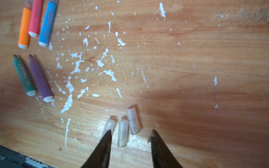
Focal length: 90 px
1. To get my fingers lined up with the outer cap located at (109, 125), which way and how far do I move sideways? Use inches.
Approximately 1.4 inches to the left.
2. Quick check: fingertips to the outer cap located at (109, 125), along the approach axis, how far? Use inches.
It's 2.0 inches.
